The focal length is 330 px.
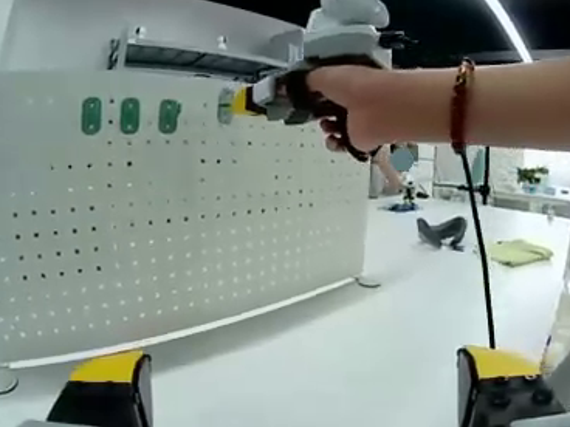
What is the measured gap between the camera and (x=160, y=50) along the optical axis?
6.815 ft

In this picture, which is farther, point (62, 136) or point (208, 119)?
point (208, 119)

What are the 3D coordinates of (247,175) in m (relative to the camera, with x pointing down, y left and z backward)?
(-0.056, 0.057, -0.485)

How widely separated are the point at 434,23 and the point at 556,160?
306.8 cm

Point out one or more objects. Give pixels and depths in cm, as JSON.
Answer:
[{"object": "counter", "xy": [307, 412], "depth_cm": 30.9}]

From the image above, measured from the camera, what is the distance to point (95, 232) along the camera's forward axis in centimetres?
35.7

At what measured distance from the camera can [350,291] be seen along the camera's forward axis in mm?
633

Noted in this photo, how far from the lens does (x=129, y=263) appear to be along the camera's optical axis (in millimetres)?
391

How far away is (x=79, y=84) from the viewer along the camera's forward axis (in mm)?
311

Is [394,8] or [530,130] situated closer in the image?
[530,130]

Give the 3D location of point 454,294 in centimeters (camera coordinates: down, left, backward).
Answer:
(16.9, -34.3, -59.0)

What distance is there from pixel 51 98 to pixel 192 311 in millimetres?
352

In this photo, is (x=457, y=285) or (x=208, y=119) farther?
(x=457, y=285)

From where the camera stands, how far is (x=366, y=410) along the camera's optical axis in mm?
306

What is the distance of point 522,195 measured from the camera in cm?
270.5

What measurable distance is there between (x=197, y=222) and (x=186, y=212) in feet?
0.070

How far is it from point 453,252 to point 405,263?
0.205m

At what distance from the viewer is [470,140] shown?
0.590 ft
